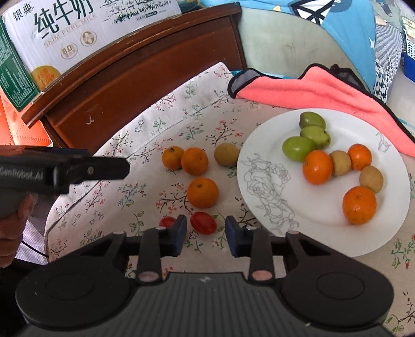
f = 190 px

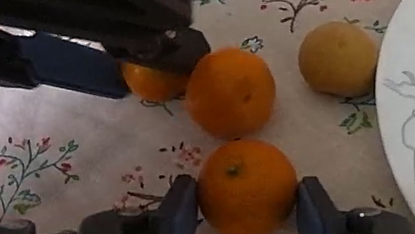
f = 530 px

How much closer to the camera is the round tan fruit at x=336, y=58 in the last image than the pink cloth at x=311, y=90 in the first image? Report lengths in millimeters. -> 52mm
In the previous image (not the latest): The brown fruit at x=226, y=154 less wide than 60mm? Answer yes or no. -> yes
